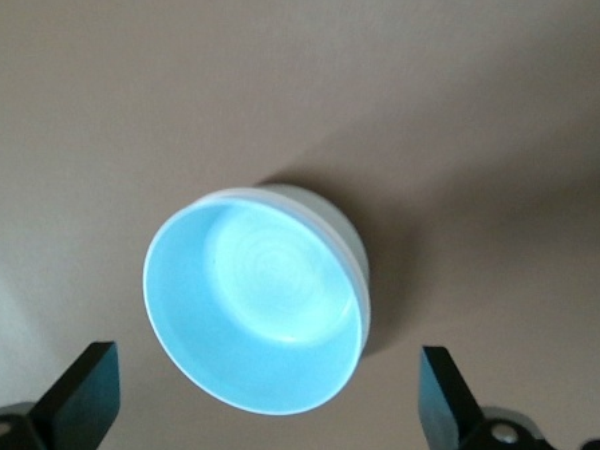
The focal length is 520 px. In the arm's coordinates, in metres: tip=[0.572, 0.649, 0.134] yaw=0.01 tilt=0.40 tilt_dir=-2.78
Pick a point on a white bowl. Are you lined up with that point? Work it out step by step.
White bowl: pixel (347, 248)
Spot straight below the gripper: (376, 219)
Error right in the picture ≈ -0.004 m
Error up in the picture ≈ -0.001 m
Picture right, in the arm's axes = (cos(yaw), sin(yaw)) = (cos(0.01), sin(0.01)) = (1.000, 0.010)
Picture up, in the arm's axes = (-sin(yaw), cos(yaw)) = (-0.010, 1.000)
Move = error right · picture right + error up · picture up = -0.004 · (1.000, 0.010) + (-0.001) · (-0.010, 1.000) = (-0.004, -0.001) m
Target = tip + move = (0.572, 0.649) + (-0.004, -0.001) = (0.568, 0.648) m
Length of the move = √((-0.004)² + (-0.001)²) = 0.004 m
Lined up (within 0.02 m)? 0.004 < 0.02, so yes
